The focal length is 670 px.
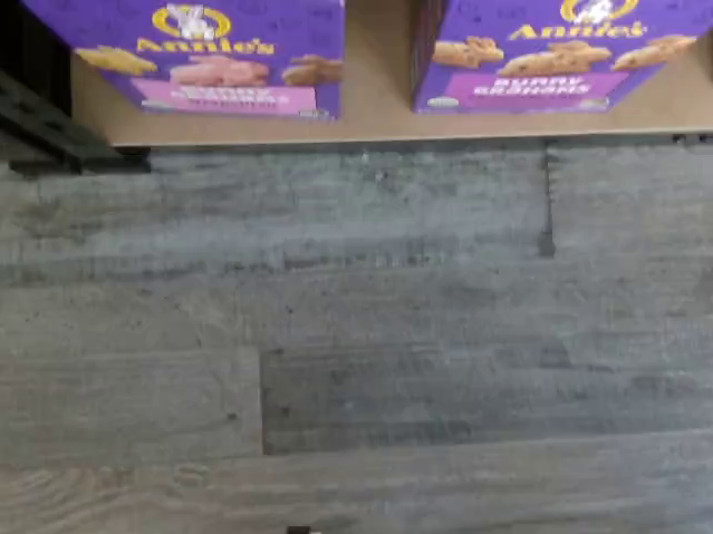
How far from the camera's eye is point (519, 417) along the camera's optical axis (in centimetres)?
53.1

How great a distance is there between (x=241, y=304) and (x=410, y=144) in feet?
0.617

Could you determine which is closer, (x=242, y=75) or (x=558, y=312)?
(x=242, y=75)

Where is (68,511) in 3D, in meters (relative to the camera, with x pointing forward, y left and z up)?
(0.523, 0.223, -0.189)

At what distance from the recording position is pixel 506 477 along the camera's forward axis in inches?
20.73

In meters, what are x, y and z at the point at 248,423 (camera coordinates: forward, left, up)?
(0.530, 0.085, -0.123)

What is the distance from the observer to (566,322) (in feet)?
1.764

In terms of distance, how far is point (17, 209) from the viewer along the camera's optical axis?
0.542 metres

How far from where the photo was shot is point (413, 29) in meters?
0.482

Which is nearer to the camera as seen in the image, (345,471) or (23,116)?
(23,116)

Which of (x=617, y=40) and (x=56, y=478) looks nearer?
(x=617, y=40)

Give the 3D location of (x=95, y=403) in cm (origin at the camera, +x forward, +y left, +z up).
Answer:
(53.0, 20.4, -10.6)

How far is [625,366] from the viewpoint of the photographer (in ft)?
1.756

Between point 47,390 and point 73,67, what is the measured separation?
24.5cm

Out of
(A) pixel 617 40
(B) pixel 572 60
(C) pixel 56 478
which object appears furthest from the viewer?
(C) pixel 56 478

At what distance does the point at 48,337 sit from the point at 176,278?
4.28 inches

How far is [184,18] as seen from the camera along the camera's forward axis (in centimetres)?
30.2

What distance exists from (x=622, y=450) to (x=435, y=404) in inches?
5.95

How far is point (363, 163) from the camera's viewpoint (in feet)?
1.796

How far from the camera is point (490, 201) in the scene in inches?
21.48

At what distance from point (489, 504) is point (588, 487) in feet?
0.260

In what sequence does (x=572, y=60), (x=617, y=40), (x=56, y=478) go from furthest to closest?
(x=56, y=478) > (x=572, y=60) > (x=617, y=40)

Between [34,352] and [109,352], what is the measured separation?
0.058 m
